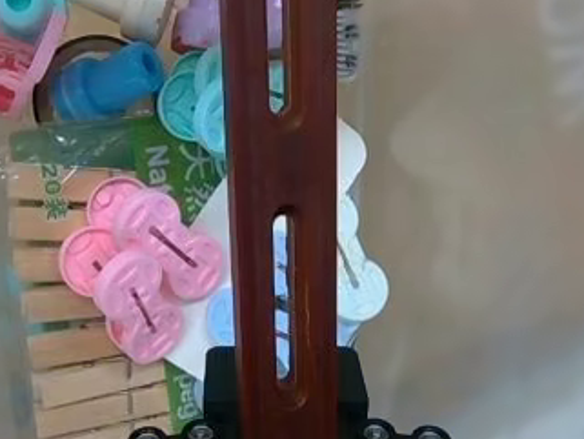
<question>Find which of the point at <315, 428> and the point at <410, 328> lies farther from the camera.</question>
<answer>I think the point at <410, 328>.</answer>
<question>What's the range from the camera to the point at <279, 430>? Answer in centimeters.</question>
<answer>Depth: 14.8 cm.</answer>
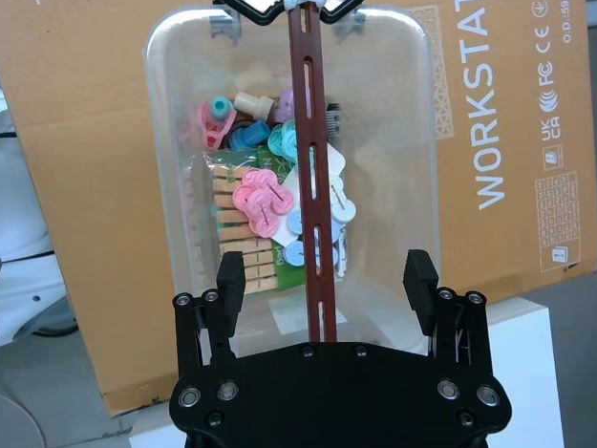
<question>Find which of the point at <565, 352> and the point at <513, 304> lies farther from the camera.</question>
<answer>I think the point at <565, 352>.</answer>
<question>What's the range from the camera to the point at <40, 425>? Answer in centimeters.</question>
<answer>Depth: 88.3 cm.</answer>
